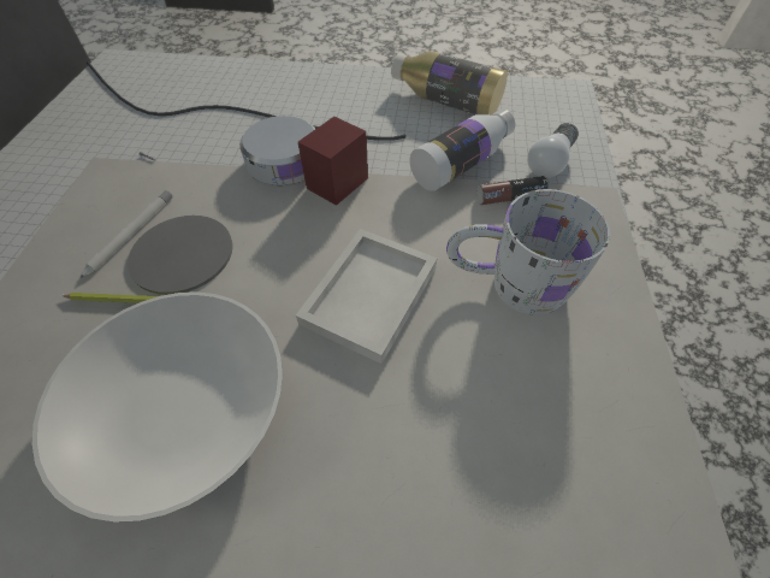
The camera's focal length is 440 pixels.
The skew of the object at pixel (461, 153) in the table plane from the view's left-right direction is 41 degrees.
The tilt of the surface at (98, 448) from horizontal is 33 degrees.
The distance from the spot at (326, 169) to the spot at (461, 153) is 5.5 inches.
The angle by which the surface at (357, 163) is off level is 90 degrees.
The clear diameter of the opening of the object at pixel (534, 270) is 2.9 inches.
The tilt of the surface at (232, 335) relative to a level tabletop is 38 degrees.
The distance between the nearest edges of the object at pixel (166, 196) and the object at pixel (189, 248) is 0.4 inches.
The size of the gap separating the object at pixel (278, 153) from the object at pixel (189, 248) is 2.6 inches.
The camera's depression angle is 54 degrees.
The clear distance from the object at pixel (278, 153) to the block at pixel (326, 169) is 0.3 inches.
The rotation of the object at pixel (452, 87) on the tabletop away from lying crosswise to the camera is 30 degrees.
